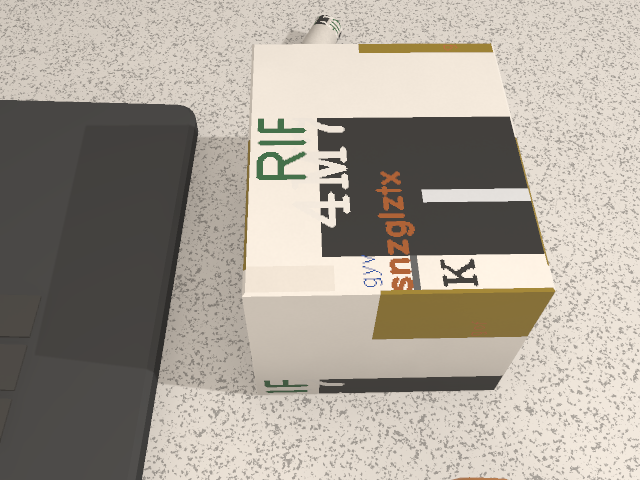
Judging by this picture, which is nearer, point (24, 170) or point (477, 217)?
point (477, 217)

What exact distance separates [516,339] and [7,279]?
177mm

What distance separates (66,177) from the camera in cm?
26.9

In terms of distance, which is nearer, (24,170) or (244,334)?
(244,334)

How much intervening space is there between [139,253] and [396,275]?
0.113 m

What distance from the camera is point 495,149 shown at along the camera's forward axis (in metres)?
0.203

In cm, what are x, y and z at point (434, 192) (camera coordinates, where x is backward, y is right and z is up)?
(-19.3, 3.3, 1.4)

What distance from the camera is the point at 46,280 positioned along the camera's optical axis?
24.3 cm

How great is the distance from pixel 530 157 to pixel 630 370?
0.101 metres

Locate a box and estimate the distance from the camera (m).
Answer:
(386,221), 0.187 m

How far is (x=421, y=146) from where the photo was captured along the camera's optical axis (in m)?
0.203

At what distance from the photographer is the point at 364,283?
176mm

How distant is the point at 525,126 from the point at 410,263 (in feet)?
0.508

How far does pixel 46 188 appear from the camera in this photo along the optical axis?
26.6cm

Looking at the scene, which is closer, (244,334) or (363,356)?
(363,356)

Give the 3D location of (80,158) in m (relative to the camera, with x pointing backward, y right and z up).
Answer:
(-0.275, -0.098, 0.033)

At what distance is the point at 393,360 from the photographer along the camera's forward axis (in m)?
0.211

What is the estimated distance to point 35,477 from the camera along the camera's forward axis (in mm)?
205
